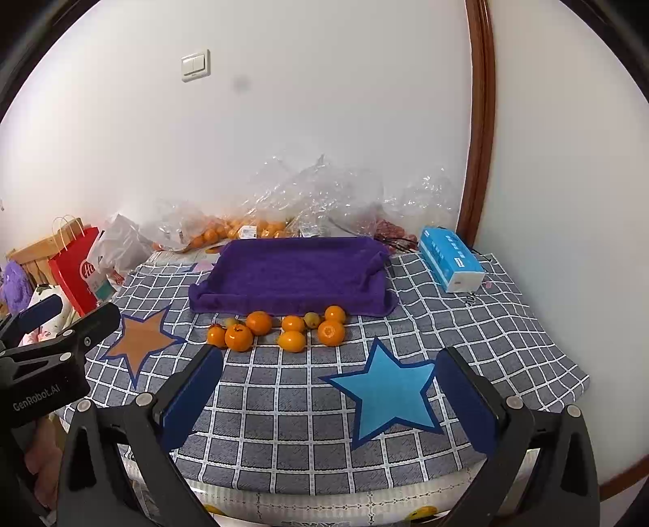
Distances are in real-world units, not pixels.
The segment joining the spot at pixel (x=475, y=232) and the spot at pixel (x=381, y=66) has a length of 574 mm.
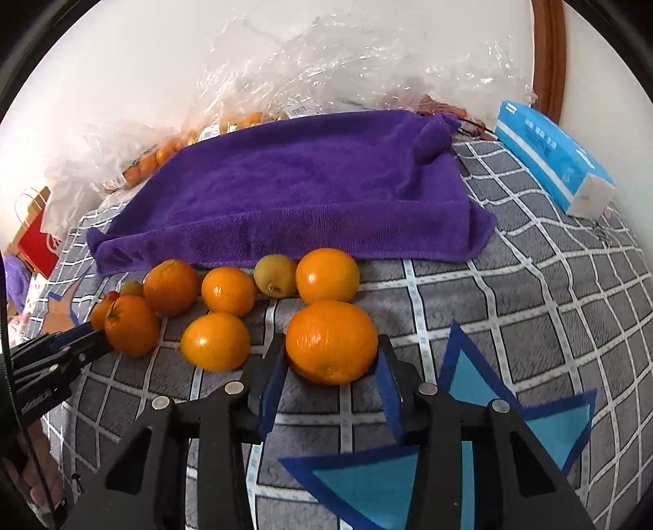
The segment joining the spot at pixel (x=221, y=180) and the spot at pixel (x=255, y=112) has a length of 170 mm.
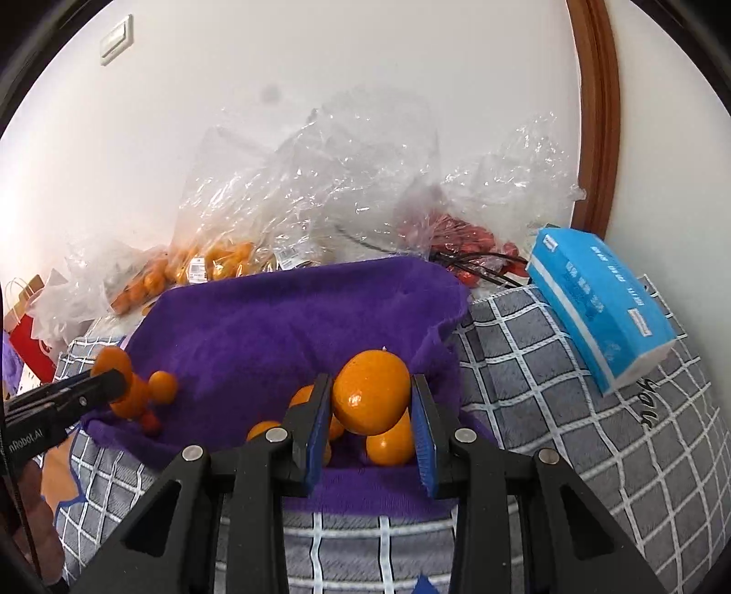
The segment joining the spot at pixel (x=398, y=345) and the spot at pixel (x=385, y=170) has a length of 155 mm.
